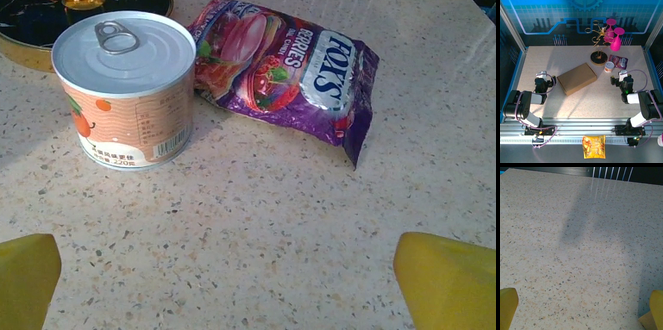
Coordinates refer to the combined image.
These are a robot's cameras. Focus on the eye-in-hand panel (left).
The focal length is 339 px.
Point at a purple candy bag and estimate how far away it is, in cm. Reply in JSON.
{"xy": [289, 71], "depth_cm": 22.7}
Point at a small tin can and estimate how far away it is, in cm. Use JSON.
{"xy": [127, 88], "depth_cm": 16.3}
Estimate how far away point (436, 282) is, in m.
0.077
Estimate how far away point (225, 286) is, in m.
0.162
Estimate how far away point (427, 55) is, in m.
0.318
